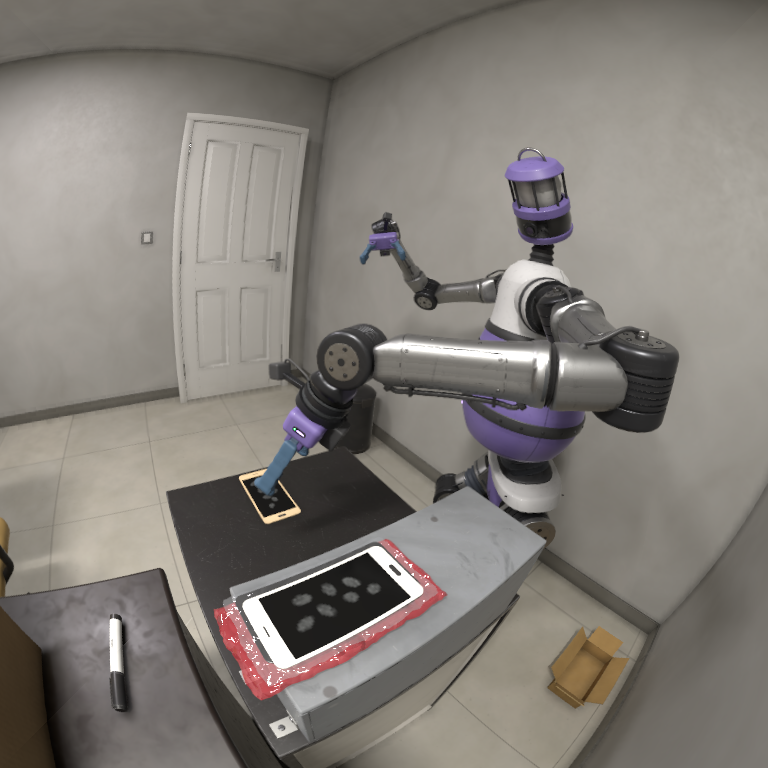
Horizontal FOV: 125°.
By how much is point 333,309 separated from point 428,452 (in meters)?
1.242

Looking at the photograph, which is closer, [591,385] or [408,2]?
[591,385]

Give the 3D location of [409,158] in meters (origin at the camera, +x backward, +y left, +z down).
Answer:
(-1.657, -0.140, -1.236)

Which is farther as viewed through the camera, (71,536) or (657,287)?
(71,536)

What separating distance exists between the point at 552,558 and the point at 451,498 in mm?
1242

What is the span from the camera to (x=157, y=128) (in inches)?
60.91

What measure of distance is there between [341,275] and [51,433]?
7.704ft

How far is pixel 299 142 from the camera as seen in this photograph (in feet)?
6.880

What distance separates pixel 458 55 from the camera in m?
1.227

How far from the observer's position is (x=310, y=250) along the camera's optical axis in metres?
2.647

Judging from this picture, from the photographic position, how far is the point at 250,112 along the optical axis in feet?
6.142

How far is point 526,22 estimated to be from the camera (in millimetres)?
894

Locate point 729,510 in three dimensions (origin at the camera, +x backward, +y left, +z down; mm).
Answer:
(-720, -1162, 425)

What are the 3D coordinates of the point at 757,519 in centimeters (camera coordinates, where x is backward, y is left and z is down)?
(-57.1, -112.8, 40.9)

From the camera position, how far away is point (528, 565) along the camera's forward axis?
392 millimetres

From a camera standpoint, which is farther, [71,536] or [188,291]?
[188,291]

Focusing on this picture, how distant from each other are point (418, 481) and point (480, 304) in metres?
1.001

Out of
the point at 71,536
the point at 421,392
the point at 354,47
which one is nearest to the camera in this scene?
the point at 421,392

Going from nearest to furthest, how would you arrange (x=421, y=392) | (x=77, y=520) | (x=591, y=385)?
1. (x=591, y=385)
2. (x=421, y=392)
3. (x=77, y=520)

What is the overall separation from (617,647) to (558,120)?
6.600ft

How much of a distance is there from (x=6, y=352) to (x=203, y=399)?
63.63 inches

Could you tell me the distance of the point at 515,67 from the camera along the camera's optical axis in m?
1.036

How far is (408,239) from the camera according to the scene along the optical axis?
5.840 feet
